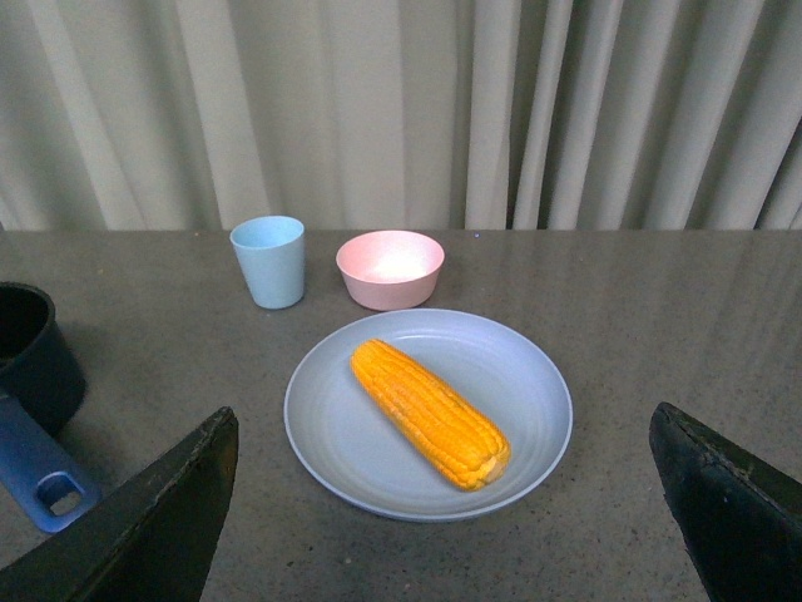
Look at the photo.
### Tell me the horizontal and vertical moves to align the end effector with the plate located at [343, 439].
53 mm to the left, 211 mm down

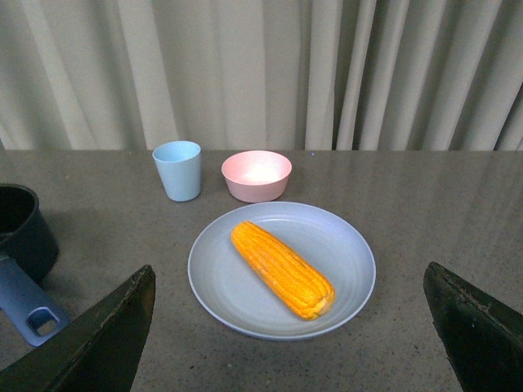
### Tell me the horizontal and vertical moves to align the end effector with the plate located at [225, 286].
51 mm to the left, 212 mm down

